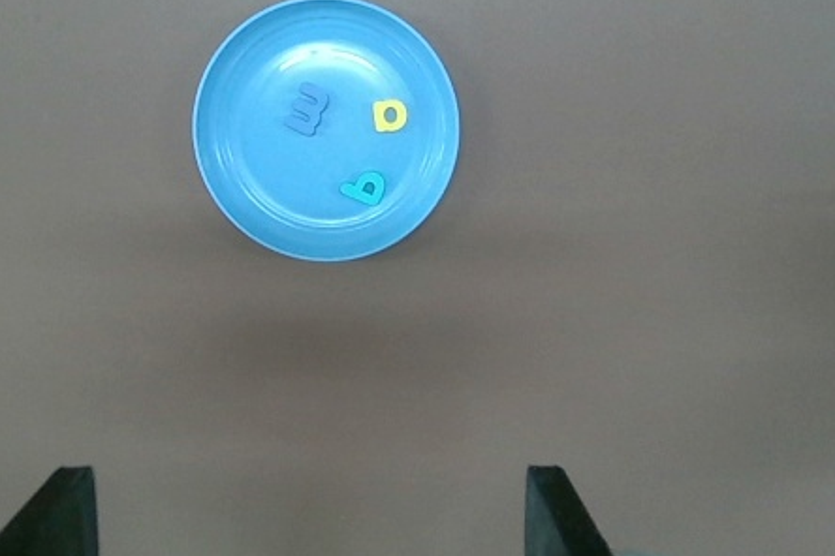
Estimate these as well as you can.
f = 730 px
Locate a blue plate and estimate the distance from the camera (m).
x=299, y=190, 0.566 m
